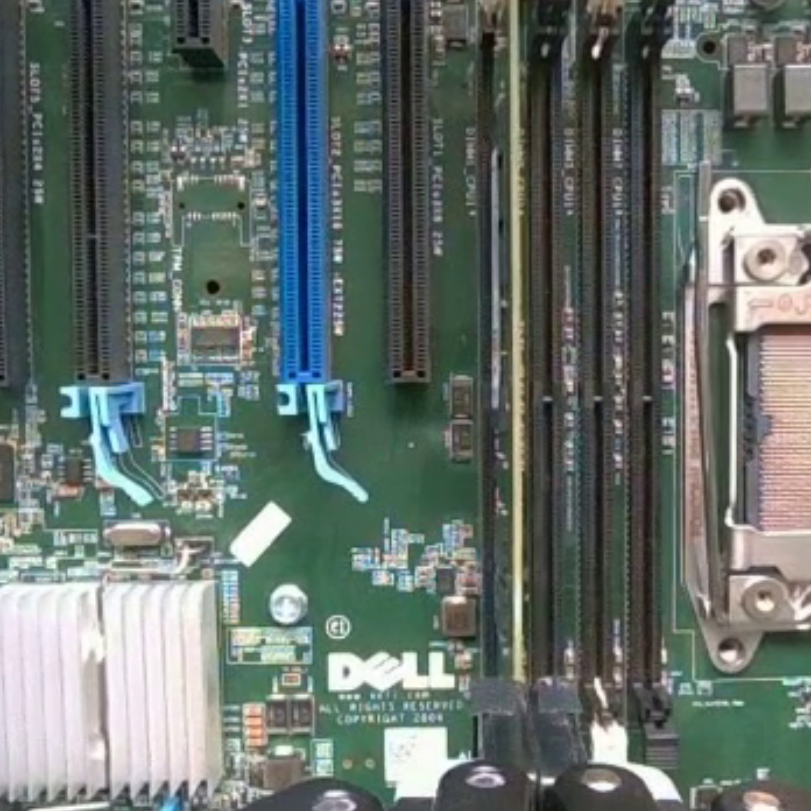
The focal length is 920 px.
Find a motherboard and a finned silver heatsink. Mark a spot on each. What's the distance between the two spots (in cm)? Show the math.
Motherboard: pixel (483, 262), depth ≈ 18.8 cm
Finned silver heatsink: pixel (99, 674), depth ≈ 18.2 cm
Offset across the image ≈ 11.3 cm
Depth offset = 18.8 − 18.2 = 0.6 cm
Straight-line distance = √(offset across the image² + depth offset²) = √(11.3² + 0.6²) = 11.3 cm
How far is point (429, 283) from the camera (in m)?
0.188
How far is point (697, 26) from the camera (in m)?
0.189
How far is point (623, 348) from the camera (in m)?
0.190
